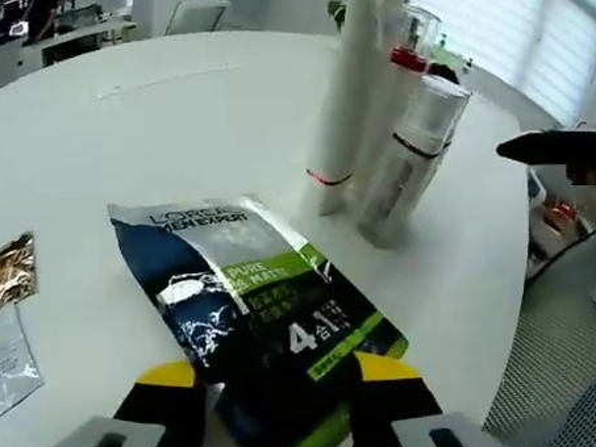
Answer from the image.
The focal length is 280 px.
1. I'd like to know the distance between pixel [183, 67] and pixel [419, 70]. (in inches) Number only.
18.4
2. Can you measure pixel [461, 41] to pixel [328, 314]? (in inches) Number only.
96.9
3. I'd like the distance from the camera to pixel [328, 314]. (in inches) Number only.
5.0
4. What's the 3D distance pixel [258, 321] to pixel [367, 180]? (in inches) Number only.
5.6
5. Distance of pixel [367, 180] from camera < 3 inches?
No
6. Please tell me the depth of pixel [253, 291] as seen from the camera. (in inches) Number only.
4.8
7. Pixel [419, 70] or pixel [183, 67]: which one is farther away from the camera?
pixel [183, 67]
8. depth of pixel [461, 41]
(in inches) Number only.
62.1
